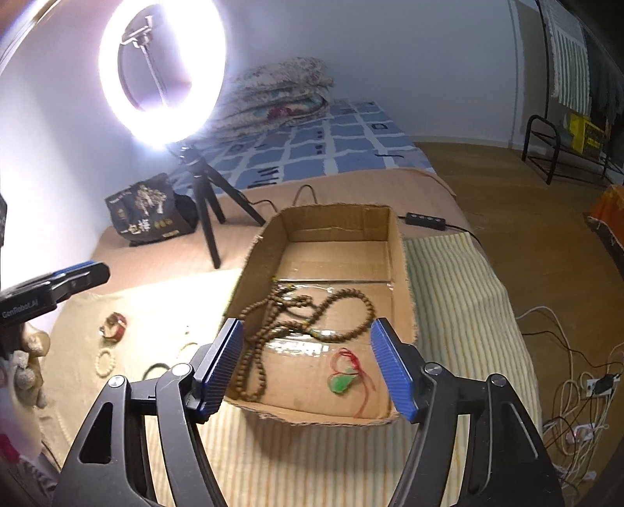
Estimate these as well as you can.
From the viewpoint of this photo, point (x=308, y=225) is 13.8 inches away.
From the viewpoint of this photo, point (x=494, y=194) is 34.4 inches away.
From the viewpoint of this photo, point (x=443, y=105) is 45.4 inches away.
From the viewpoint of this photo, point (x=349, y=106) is 44.5 inches away.
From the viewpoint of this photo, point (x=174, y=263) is 16.4 inches away.
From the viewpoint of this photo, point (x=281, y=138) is 33.8 inches away.
